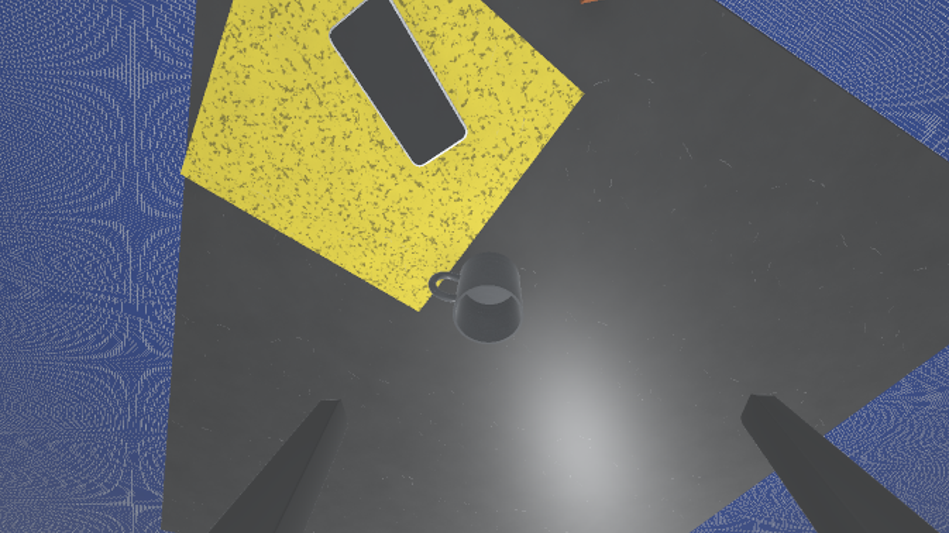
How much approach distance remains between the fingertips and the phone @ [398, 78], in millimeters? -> ~377 mm
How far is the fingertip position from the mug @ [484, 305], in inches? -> ~17 in
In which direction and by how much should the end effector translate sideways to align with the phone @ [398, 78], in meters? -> left by 0.12 m
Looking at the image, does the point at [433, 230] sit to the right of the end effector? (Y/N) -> N
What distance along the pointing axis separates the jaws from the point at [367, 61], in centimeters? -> ~38 cm
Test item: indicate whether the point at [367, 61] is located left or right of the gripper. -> left
